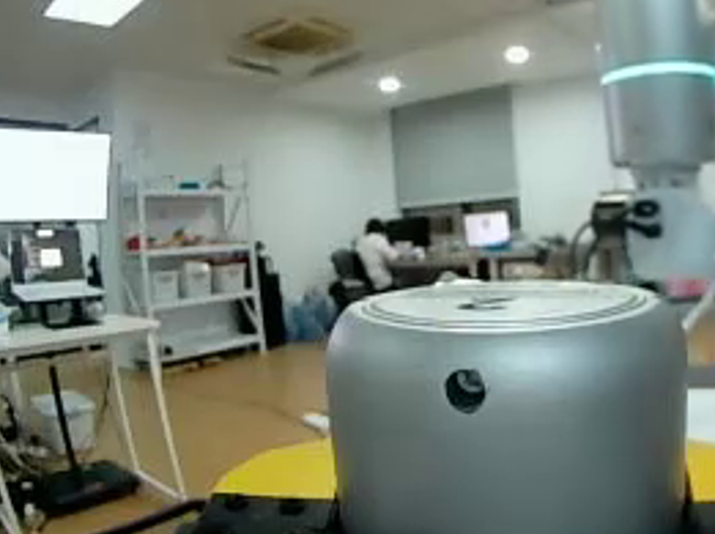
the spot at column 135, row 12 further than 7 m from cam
no
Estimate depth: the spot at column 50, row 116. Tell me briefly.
5.14 m from the camera.
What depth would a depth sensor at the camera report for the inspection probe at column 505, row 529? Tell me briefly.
0.07 m.
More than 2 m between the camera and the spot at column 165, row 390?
yes
